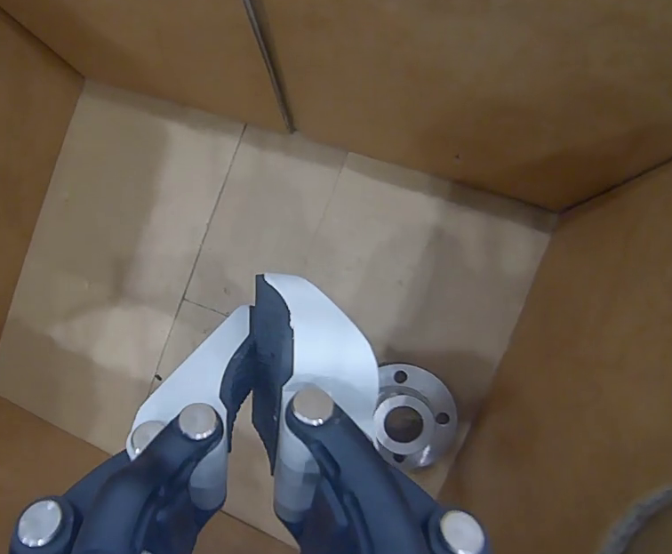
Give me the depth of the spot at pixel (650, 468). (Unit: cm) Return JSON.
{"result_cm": 10.9}

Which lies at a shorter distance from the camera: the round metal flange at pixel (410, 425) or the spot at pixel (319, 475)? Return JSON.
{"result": "spot at pixel (319, 475)"}

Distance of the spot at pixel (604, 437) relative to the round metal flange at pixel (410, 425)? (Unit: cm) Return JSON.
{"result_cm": 11.3}

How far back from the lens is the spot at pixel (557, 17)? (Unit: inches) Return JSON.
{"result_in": 4.4}

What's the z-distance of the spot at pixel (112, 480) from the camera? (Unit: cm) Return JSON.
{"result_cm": 6.5}

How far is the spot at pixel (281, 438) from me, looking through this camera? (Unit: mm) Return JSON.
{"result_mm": 81}

